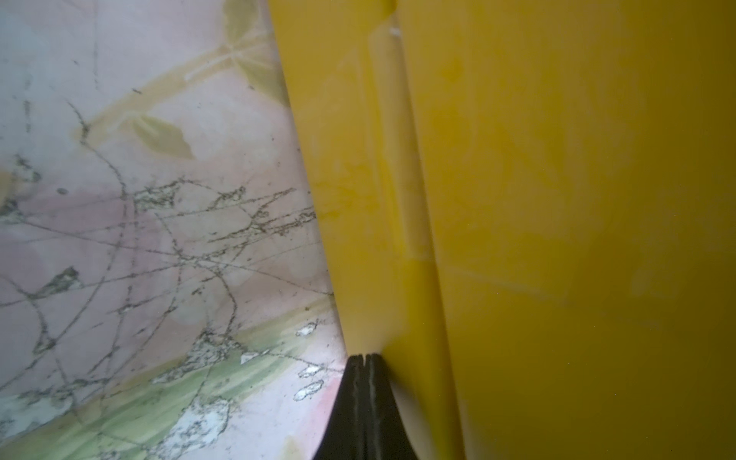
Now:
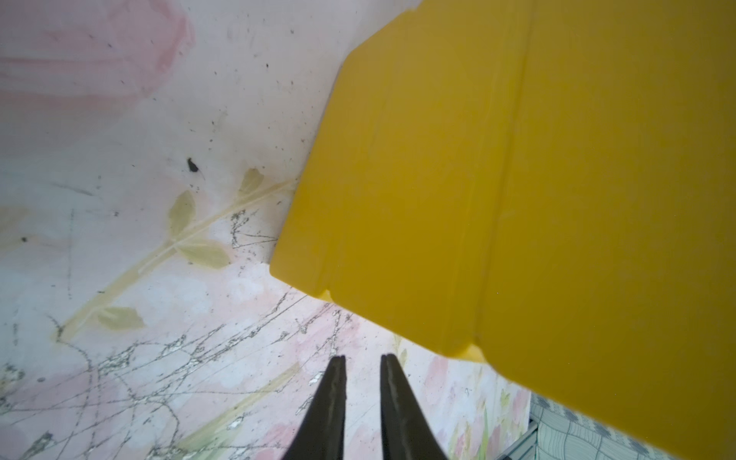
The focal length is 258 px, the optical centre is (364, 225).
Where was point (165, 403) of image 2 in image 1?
[219, 274]
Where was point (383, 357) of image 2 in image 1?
moved
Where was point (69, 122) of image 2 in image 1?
out of view
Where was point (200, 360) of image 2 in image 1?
[263, 229]
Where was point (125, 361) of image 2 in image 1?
[169, 200]
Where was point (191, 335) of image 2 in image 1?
[252, 190]
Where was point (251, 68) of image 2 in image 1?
out of view
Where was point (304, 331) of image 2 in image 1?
hidden
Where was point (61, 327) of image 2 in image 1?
[86, 125]
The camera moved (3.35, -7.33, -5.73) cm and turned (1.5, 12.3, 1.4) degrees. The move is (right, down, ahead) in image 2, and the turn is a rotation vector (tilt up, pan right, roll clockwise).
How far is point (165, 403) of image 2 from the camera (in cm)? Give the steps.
Same point in image 1: (219, 274)
Lens distortion: small, but non-square pixels can throw off triangulation
Depth ≈ 15.0 cm
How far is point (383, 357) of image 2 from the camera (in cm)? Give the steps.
Same point in image 1: it moved, so can't triangulate
Depth ≈ 9.0 cm
